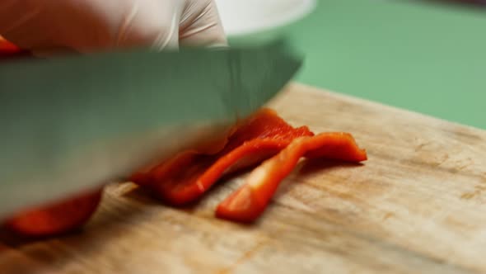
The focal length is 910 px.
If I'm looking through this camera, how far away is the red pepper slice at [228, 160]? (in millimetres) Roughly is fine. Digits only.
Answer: 326
